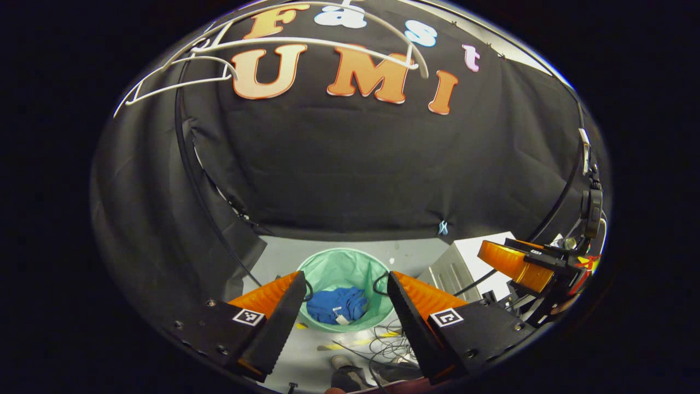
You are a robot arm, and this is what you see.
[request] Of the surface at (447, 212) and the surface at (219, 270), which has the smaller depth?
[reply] surface at (219, 270)
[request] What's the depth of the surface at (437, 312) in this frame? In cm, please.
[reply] 6.9
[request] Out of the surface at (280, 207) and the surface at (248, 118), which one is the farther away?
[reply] surface at (280, 207)
